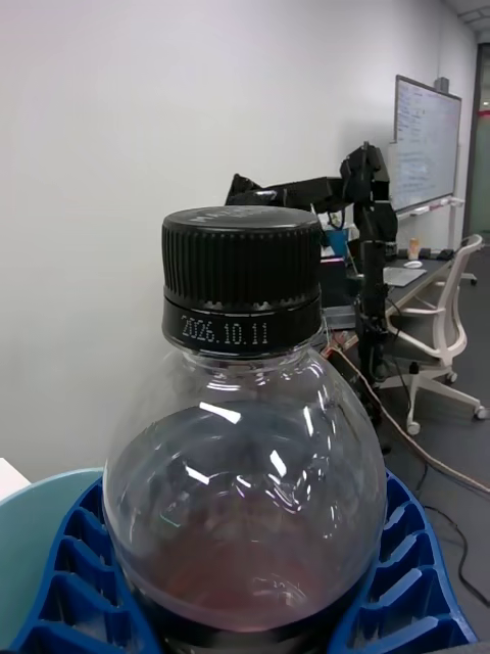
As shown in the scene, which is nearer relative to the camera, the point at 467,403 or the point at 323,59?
the point at 467,403

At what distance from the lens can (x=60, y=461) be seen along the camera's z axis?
151.8 centimetres

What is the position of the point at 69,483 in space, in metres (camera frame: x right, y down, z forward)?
(-0.149, 0.134, 0.348)

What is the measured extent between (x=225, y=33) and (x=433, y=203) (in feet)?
8.390

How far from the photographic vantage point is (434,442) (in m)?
1.928

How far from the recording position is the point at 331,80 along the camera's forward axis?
2.492 meters

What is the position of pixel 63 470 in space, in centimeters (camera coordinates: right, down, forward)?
(-68.3, 54.2, 153.6)

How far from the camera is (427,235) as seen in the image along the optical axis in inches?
159.84

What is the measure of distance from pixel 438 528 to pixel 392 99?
3.168 m

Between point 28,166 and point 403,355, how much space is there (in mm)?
1832

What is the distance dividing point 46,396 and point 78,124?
0.954 meters

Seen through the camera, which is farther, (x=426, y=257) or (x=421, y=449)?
(x=426, y=257)

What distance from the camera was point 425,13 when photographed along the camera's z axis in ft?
11.430

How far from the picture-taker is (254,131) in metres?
2.023

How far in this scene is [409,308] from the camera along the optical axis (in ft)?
6.863

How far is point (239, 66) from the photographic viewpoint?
1874 mm

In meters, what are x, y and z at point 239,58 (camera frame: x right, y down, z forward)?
(-0.007, -1.278, 1.867)

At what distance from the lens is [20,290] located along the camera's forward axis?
129.6 centimetres

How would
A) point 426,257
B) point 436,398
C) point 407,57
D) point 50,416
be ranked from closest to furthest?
point 50,416 → point 436,398 → point 426,257 → point 407,57

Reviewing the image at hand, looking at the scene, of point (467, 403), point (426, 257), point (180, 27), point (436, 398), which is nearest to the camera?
point (180, 27)

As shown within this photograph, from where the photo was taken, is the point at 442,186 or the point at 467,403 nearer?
the point at 467,403

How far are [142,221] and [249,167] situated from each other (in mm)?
730

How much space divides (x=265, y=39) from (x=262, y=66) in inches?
5.38
